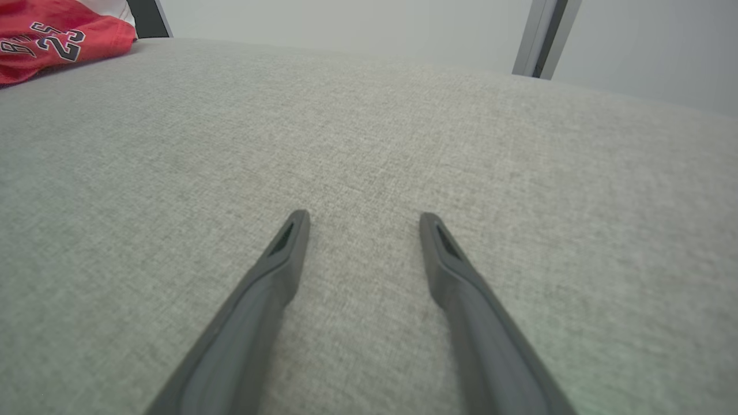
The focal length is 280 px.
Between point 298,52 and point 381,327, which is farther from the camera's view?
point 298,52

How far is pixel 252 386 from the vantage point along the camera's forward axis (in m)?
0.06

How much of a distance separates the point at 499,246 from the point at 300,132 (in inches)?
4.27

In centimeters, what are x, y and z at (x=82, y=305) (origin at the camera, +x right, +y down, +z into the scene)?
(-8.9, 3.2, 8.2)

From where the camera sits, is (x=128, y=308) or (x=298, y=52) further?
(x=298, y=52)

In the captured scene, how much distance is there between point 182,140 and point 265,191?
68mm

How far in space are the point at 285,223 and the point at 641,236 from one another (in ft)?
0.41

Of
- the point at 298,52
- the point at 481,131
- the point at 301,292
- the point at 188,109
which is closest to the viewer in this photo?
the point at 301,292

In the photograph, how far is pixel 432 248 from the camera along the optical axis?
0.280 ft

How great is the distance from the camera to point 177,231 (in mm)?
101

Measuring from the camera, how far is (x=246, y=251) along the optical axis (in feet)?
0.31

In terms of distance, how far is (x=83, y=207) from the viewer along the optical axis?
11.2 centimetres

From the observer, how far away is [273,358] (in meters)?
0.07

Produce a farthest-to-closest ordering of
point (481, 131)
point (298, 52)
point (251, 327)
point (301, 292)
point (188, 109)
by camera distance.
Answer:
point (298, 52) > point (188, 109) > point (481, 131) > point (301, 292) > point (251, 327)

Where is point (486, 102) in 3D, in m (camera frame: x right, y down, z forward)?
(0.075, -0.064, 0.177)

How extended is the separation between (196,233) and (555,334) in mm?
118

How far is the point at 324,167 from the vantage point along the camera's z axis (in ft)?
0.41

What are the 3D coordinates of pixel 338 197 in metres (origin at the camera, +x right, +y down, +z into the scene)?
(-0.012, -0.003, 0.112)

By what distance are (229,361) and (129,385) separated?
1.47 inches

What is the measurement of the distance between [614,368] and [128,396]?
0.399 feet

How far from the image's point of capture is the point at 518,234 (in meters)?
0.10

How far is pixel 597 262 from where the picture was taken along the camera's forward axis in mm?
88

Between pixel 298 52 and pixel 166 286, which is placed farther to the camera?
pixel 298 52
